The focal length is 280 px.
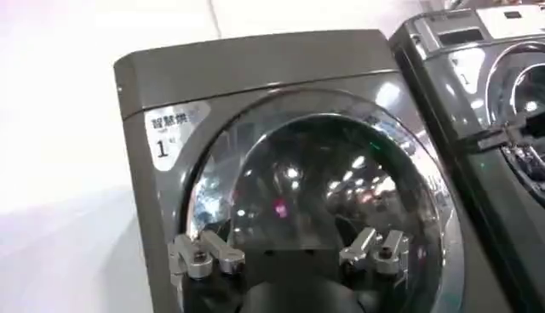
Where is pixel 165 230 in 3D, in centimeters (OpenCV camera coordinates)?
(-17.8, 11.7, 46.5)

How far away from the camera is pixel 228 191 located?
466mm

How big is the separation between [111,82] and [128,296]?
0.937 m

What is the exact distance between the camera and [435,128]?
74.0 centimetres

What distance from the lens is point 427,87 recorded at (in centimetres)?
75.1

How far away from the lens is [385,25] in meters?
1.889

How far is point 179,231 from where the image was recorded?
47.0 cm

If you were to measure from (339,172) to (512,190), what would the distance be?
461 millimetres

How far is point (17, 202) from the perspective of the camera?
106.5cm

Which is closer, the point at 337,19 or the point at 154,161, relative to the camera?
the point at 154,161

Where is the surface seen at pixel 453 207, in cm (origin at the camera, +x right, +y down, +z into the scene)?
(37.3, 9.7, 57.8)

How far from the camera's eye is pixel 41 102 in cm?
119.8

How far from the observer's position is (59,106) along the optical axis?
1.211 meters

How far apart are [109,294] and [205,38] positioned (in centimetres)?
126.7

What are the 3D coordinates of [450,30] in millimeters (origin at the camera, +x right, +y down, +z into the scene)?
(506, -371, 794)

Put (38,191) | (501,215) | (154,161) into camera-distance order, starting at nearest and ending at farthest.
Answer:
(154,161) → (501,215) → (38,191)

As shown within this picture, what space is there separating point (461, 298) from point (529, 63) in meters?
0.744

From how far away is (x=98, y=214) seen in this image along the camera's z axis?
43.97 inches

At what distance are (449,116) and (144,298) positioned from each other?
1.190 metres

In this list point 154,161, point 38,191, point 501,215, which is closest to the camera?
point 154,161

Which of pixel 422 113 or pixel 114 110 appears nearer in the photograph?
pixel 422 113

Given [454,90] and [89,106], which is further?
[89,106]

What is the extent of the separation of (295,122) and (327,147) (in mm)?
97
